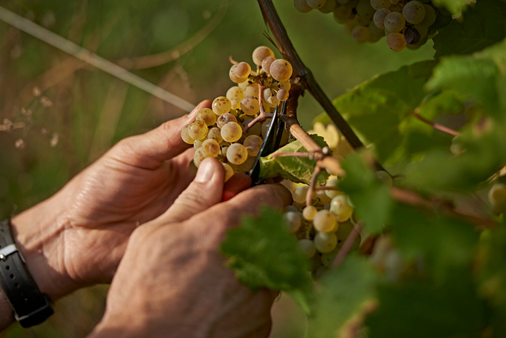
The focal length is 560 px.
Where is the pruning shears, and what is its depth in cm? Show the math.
Location: (269, 142)
Edge pixels: (252, 186), (285, 101)
Span in pixels = sqrt((285 - 252)**2 + (186 - 101)**2) = 91 px
Physical span ~ 6.4 cm
Distance = focal length * physical span / span in pixels = 560 * 6.4 / 91 = 39.4 cm
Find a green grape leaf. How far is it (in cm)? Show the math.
Location: (269, 256)
Edge pixels: (238, 227), (310, 301)
Span in pixels = sqrt((310 - 238)**2 + (301 - 227)**2) = 103 px
Physical span ~ 5.7 cm
Distance = focal length * physical span / span in pixels = 560 * 5.7 / 103 = 31.0 cm
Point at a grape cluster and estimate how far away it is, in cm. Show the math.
Location: (240, 114)
Edge pixels: (197, 167), (277, 59)
Span in pixels = sqrt((277 - 197)**2 + (167 - 59)**2) = 134 px
Physical span ~ 9.6 cm
Distance = focal length * physical span / span in pixels = 560 * 9.6 / 134 = 40.1 cm
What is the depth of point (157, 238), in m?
0.369
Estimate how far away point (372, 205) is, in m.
0.285
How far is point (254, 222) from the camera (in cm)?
31.5
